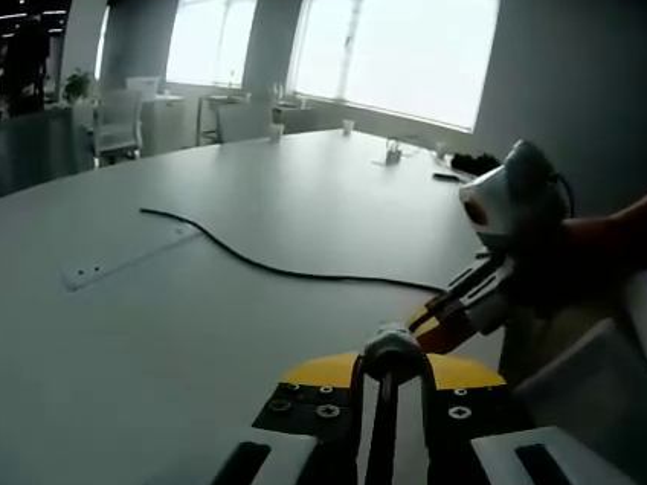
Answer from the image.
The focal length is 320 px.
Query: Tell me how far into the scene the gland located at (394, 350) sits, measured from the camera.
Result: roughly 11 cm
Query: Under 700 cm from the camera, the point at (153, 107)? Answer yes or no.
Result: yes
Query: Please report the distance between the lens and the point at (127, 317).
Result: roughly 39 cm
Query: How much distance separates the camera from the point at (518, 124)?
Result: roughly 186 cm
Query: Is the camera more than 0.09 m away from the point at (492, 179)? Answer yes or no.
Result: yes
